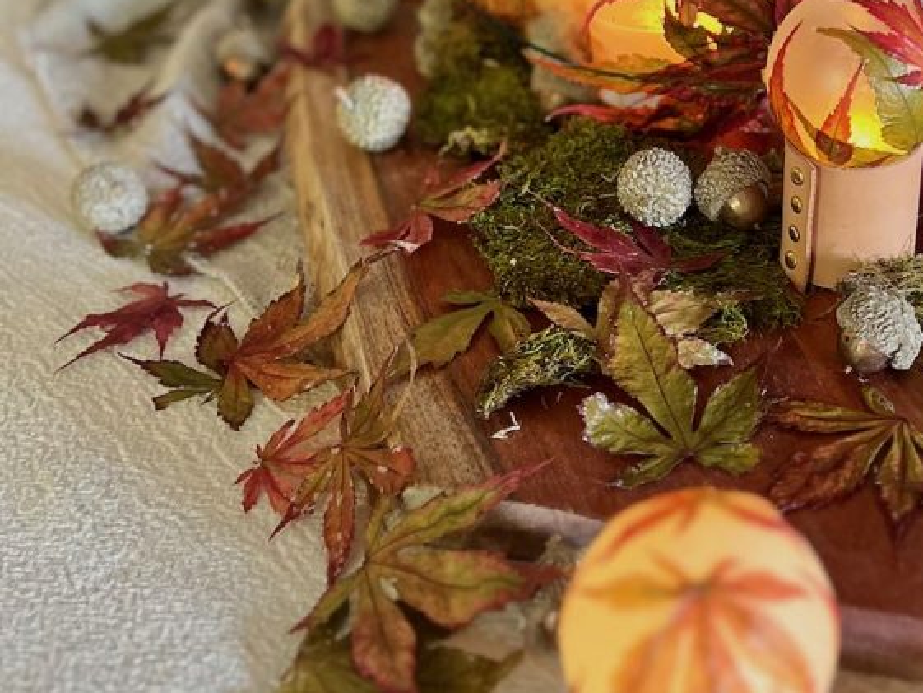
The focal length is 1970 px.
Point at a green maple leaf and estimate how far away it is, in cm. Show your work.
Location: (420, 586)
Edges: (356, 669), (507, 476)
Size in pixels = √((507 − 356)² + (669 − 476)²) = 245 px
Real size ≈ 6.1 cm
Depth = focal length × real size / size in pixels = 1970 × 6.1 / 245 = 49.0 cm
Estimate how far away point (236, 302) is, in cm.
62.2
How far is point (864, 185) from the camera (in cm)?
54.0
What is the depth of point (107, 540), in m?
0.533
